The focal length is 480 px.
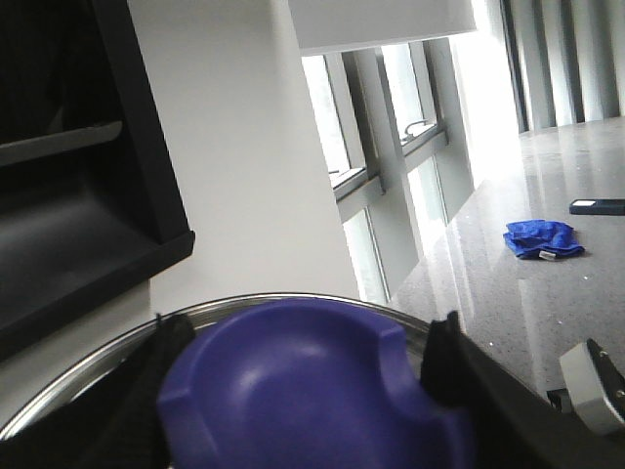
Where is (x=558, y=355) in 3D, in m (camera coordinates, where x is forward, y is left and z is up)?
(0.662, -0.336, -0.195)

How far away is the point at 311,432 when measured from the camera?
84 millimetres

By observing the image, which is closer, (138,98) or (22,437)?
(22,437)

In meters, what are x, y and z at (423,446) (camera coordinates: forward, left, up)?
(0.078, -0.018, -0.038)

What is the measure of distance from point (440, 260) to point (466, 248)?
74 millimetres

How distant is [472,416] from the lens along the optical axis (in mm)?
78

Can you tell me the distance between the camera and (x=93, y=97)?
14.67 inches

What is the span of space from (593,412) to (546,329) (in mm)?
441

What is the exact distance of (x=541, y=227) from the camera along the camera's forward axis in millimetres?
1029

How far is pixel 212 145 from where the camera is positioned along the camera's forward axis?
0.554 metres

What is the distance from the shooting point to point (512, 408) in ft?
0.230

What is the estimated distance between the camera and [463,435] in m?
0.077

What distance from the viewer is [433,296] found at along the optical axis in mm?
915

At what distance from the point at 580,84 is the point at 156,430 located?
2.537 meters

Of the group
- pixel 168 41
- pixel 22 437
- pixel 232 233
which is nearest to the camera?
pixel 22 437

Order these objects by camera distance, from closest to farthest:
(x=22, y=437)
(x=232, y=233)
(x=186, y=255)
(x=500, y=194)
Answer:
(x=22, y=437), (x=186, y=255), (x=232, y=233), (x=500, y=194)

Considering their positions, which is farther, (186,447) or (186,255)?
(186,255)

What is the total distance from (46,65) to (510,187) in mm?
1411

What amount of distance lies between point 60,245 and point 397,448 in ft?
1.112

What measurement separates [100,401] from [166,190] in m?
0.348

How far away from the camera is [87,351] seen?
41.4 centimetres

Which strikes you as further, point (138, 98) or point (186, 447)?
point (138, 98)

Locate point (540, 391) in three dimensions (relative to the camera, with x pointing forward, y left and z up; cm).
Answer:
(60.3, -28.4, -22.3)
